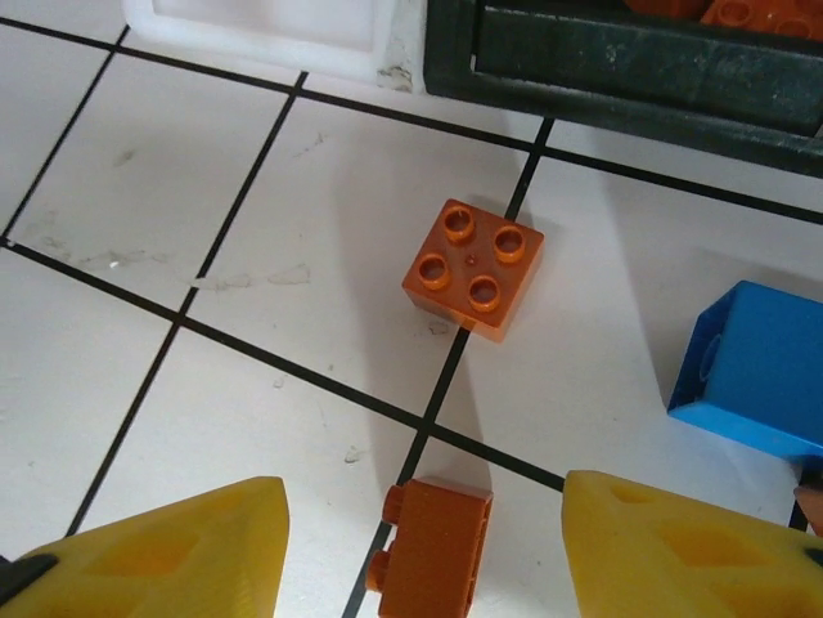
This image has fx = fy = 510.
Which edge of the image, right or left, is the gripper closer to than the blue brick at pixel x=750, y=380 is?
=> Left.
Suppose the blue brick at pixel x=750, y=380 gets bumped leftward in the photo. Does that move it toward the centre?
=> Yes.
